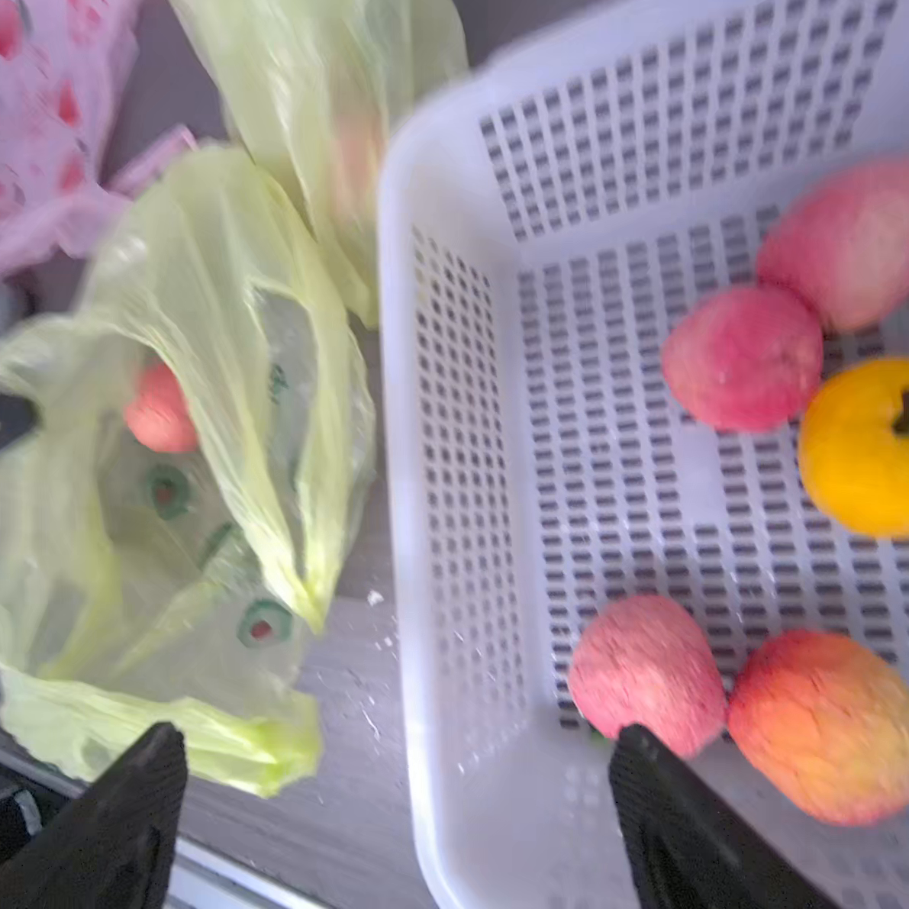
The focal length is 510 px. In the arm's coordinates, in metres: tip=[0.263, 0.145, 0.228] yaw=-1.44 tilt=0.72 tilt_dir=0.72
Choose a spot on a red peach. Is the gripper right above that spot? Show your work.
Red peach: pixel (859, 243)
Spot straight below the gripper: (583, 597)
Error right in the picture ≈ 0.118 m
Error up in the picture ≈ 0.142 m
Picture right, in the arm's axes = (cos(yaw), sin(yaw)) = (cos(-1.44), sin(-1.44)) = (0.130, -0.991)
Picture up, in the arm's axes = (-sin(yaw), cos(yaw)) = (0.991, 0.130)
Move = error right × picture right + error up × picture up = 0.118 × (0.130, -0.991) + 0.142 × (0.991, 0.130) = (0.156, -0.098) m
Target = tip + move = (0.263, 0.145) + (0.156, -0.098) = (0.419, 0.047) m
Distance to move = √(0.156² + (-0.098)²) = 0.184 m
Lined up (within 0.02 m)? 0.184 ≥ 0.02, so no
